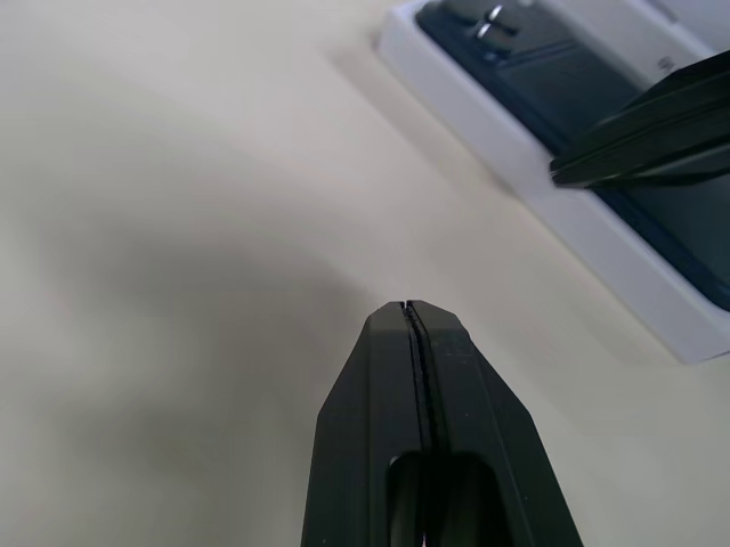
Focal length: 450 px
The distance between the lens and the surface at (397, 383) is 66 millimeters.
Out of the surface at (679, 40) and the surface at (527, 414), closest to the camera is the surface at (527, 414).
Taking the surface at (538, 448) as the reference, the surface at (98, 440) is farther away by 39 millimeters.
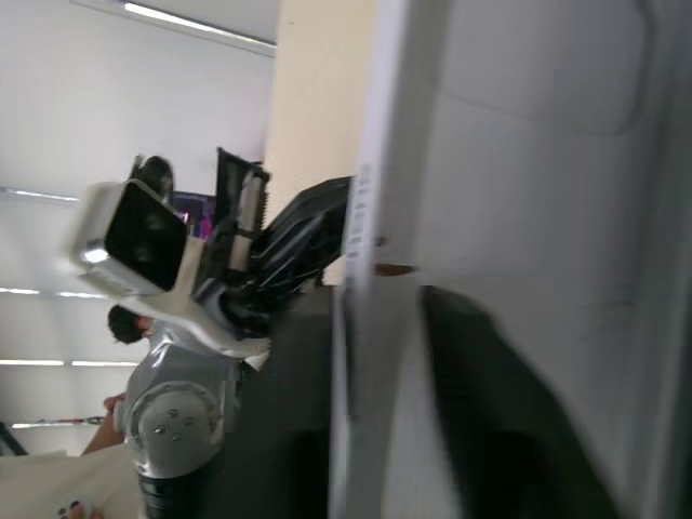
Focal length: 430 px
The distance between the lens and the surface at (558, 137) is 107 millimeters.
Out of the surface at (176, 367) and the surface at (399, 185), closest to the camera is the surface at (399, 185).
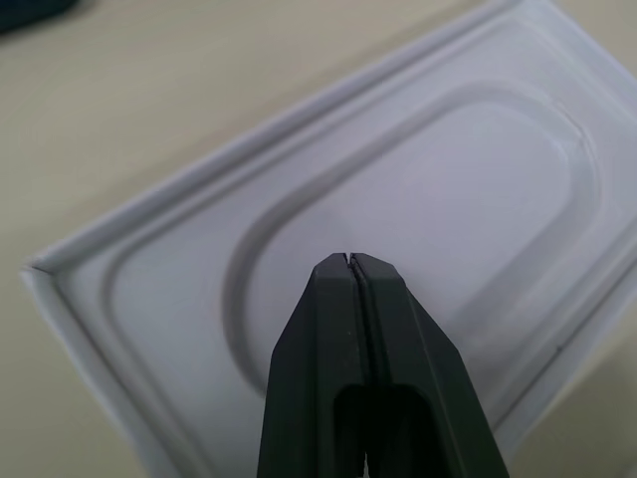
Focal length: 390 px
The distance between the lens and the surface at (127, 234) is 97 millimeters.
Out of the surface at (617, 190) and the surface at (503, 397), closest to the camera is the surface at (503, 397).
